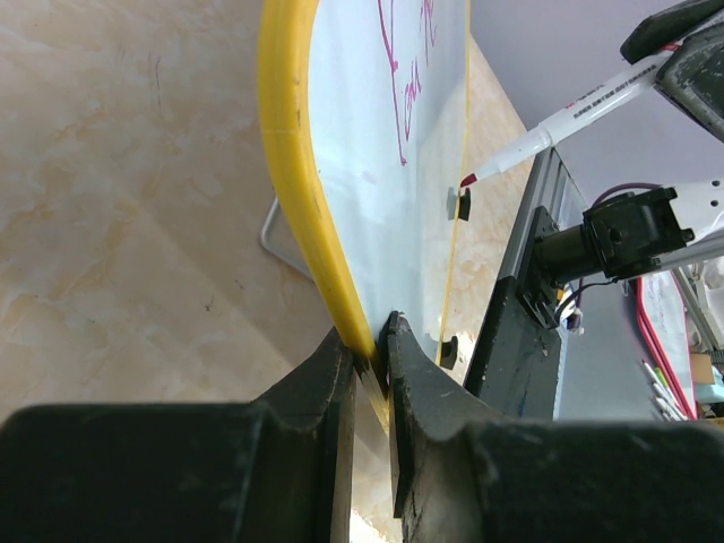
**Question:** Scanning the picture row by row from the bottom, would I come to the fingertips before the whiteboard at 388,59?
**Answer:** yes

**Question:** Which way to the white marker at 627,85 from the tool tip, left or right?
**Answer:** right

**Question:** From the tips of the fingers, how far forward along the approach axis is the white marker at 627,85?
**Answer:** around 6.9cm

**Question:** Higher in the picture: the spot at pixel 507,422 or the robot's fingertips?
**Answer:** the robot's fingertips

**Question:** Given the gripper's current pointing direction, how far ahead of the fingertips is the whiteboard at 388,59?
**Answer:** around 3.5cm

